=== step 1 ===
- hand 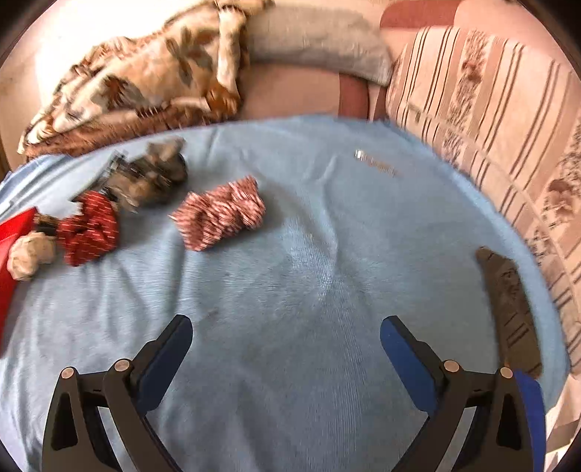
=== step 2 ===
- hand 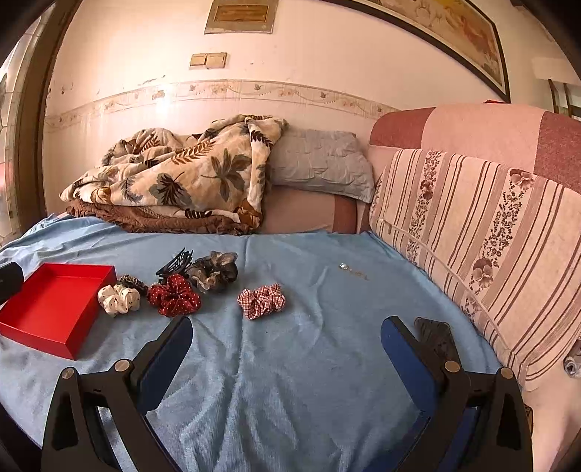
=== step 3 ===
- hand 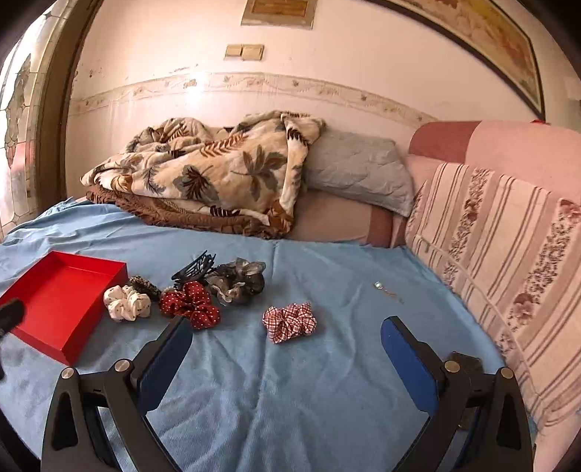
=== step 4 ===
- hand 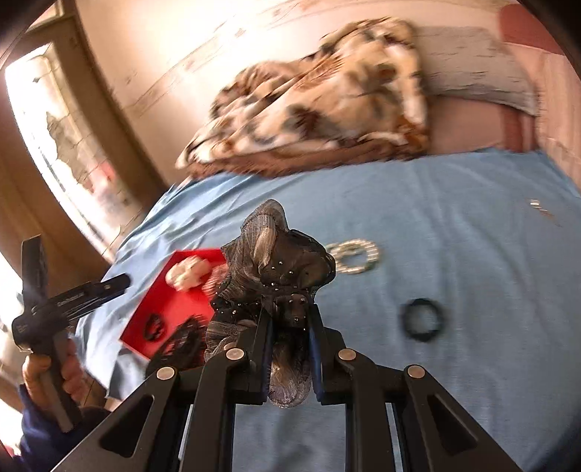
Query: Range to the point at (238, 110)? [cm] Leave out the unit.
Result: 63.2
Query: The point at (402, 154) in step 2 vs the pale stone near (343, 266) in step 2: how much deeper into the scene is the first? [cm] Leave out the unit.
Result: 9.2
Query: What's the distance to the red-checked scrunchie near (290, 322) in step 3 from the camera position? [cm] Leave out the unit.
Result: 31.0
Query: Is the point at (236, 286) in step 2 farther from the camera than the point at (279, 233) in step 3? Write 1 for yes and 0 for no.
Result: 0
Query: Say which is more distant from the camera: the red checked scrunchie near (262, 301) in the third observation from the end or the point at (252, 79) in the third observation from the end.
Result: point at (252, 79) in the third observation from the end
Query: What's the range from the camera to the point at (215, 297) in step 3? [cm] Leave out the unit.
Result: 37.4
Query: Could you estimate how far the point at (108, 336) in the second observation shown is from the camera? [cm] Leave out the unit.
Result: 24.2
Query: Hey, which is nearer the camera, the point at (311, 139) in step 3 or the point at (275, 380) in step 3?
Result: point at (275, 380) in step 3
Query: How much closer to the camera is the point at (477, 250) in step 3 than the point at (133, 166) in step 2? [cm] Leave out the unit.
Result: 24.5
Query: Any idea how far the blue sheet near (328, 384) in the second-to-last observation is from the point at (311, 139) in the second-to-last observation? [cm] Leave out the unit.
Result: 66.7
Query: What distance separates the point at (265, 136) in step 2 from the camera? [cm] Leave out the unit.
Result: 70.7
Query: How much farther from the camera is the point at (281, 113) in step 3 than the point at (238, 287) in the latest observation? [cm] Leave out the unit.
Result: 67.9
